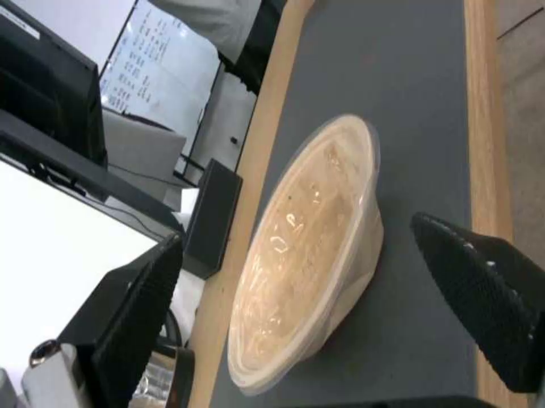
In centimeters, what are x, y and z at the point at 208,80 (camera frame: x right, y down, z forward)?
(-65.6, -99.0, 281.5)

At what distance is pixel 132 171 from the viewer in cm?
173.3

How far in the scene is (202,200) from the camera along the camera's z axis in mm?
674

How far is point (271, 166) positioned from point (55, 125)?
2.159ft

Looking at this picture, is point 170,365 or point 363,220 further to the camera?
point 170,365

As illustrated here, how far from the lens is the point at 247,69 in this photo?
1.416 metres

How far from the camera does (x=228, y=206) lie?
714 mm

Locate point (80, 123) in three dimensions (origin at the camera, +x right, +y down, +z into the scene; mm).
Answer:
(-519, -172, 732)

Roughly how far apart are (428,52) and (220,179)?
0.537 metres

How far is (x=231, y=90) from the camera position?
3.065 metres

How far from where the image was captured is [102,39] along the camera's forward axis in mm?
2436

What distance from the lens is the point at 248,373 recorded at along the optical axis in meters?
0.232

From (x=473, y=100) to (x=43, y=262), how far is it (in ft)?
2.494

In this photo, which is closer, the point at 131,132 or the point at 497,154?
the point at 497,154

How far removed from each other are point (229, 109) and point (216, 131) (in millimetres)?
256

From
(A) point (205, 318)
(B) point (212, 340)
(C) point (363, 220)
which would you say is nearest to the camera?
(C) point (363, 220)

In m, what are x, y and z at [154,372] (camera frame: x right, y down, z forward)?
(-0.230, 0.240, 0.529)

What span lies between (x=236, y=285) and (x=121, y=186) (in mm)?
485

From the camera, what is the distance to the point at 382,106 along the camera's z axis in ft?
1.003

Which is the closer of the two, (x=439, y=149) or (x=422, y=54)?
(x=439, y=149)

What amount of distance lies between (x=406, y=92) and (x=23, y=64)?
0.818m

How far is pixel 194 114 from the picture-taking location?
8.879 feet

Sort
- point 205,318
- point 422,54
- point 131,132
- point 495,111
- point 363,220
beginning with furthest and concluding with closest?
point 131,132, point 205,318, point 422,54, point 495,111, point 363,220
